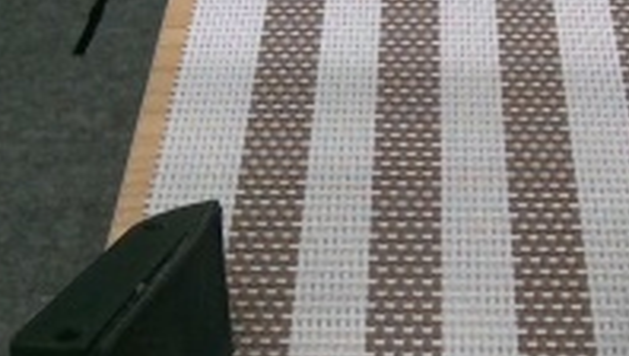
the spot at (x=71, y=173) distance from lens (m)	0.940
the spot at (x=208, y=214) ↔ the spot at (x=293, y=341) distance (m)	0.026
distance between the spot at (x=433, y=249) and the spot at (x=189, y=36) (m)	0.065
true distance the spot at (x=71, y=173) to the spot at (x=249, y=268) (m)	0.881
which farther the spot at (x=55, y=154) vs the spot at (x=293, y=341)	spot at (x=55, y=154)
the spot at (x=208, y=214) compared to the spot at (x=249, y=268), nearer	spot at (x=208, y=214)
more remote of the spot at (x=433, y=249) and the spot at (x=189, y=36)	spot at (x=189, y=36)
